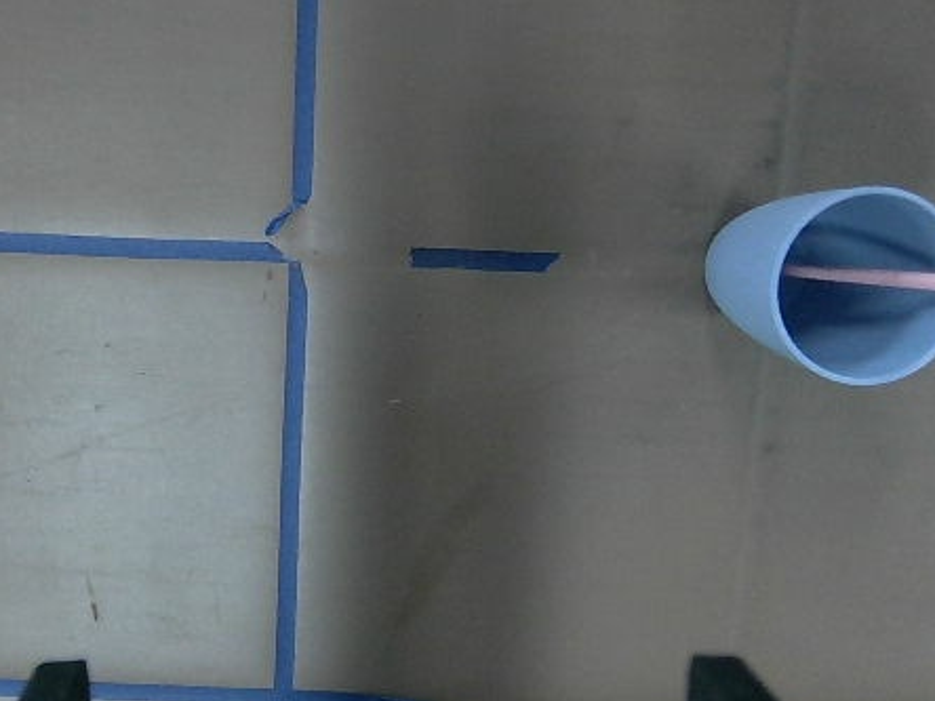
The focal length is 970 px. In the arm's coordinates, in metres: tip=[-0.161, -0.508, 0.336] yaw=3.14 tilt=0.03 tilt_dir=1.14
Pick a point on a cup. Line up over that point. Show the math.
Cup: pixel (864, 335)
Spot straight below the gripper: (352, 341)
Error right in the picture ≈ 0.227 m
Error up in the picture ≈ 0.009 m
Picture right, in the arm's axes = (cos(yaw), sin(yaw)) = (cos(3.14), sin(3.14)) = (-1.000, 0.002)
Picture up, in the arm's axes = (-sin(yaw), cos(yaw)) = (-0.002, -1.000)
Move = error right × picture right + error up × picture up = 0.227 × (-1.000, 0.002) + 0.009 × (-0.002, -1.000) = (-0.227, -0.009) m
Goal = tip + move = (-0.161, -0.508) + (-0.227, -0.009) = (-0.388, -0.517) m
Length of the move = √((-0.227)² + (-0.009)²) = 0.227 m
Lined up before moving (within 0.02 m)? 0.227 ≥ 0.02, so no
